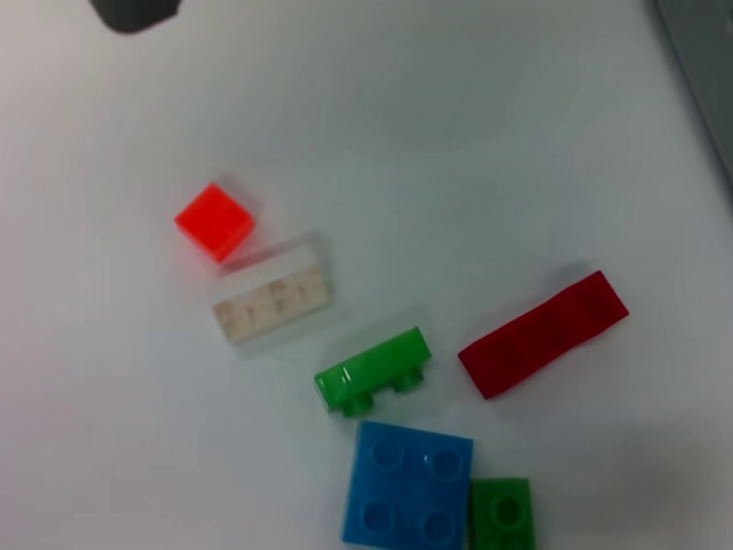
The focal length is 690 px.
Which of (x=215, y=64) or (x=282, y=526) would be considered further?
(x=215, y=64)

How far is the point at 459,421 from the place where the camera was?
0.645 feet

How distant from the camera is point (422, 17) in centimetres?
23.0

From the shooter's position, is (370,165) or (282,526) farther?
(370,165)

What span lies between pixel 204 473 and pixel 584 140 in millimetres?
153

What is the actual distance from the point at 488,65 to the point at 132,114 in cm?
11.3

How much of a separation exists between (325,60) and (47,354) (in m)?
0.12

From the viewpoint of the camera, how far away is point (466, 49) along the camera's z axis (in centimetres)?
22.9

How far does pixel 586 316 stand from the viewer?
0.20m

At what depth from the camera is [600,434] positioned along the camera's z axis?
200 millimetres

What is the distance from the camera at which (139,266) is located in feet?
0.65

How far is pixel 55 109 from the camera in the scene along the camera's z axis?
0.687 ft

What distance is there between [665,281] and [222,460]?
0.14 m

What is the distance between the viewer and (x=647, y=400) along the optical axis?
203mm

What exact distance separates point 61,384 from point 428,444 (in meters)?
0.10

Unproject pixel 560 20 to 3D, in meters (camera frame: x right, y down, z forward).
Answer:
(0.063, -0.087, 0.235)

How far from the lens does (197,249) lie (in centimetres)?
20.2

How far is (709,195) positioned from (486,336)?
9.0 centimetres

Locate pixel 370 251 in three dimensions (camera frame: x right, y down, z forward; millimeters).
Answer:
(-1, -8, 207)

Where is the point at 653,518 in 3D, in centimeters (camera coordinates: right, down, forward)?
(7.8, 6.7, 19.5)
